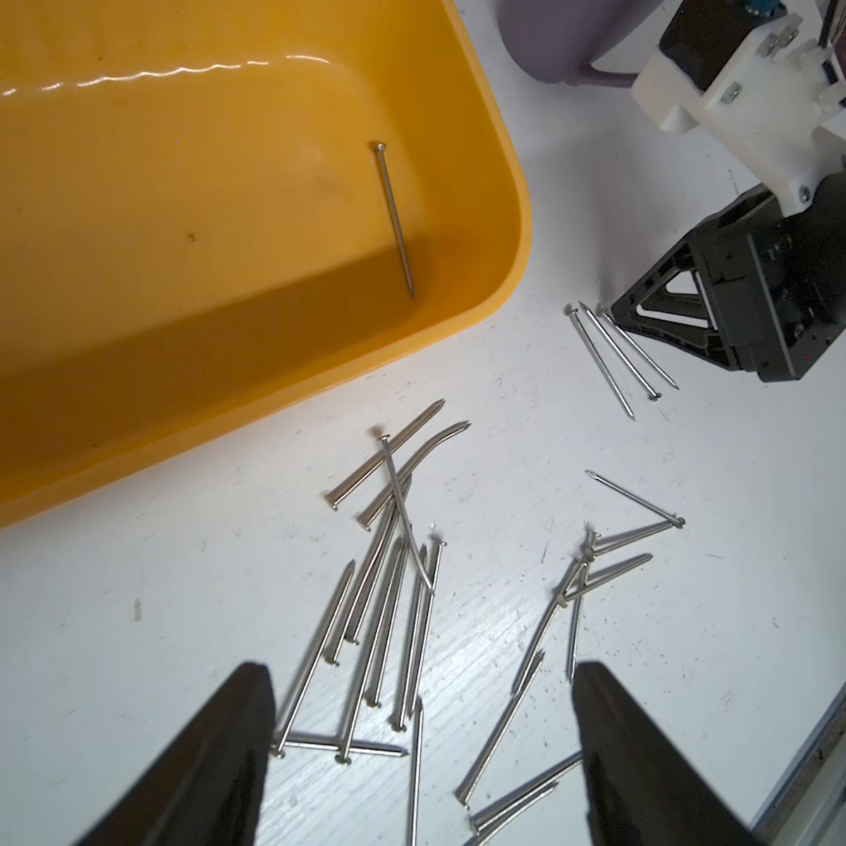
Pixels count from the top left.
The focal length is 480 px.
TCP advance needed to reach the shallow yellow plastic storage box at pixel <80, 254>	13cm
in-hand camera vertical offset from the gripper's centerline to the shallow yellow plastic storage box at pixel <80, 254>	up: 6cm
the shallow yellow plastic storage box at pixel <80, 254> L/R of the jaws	left
